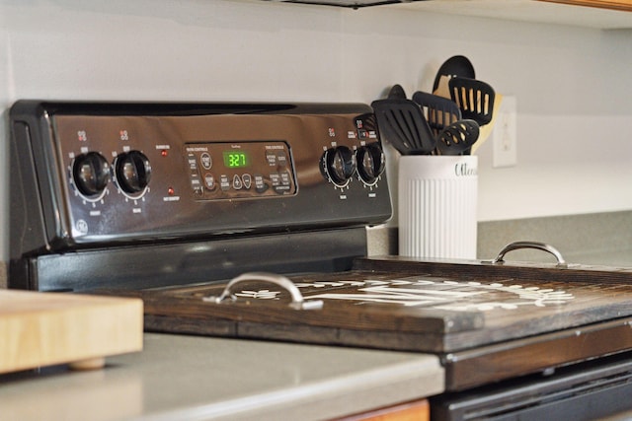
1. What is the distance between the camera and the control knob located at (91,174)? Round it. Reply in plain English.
Estimated at 8 feet.
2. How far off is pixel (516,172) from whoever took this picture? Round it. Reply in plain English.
11 feet or so.
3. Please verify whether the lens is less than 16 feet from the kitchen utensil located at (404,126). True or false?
True
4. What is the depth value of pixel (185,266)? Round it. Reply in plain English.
Looks like 8 feet.
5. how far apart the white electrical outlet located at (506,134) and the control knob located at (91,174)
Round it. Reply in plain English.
They're about 4 feet apart.
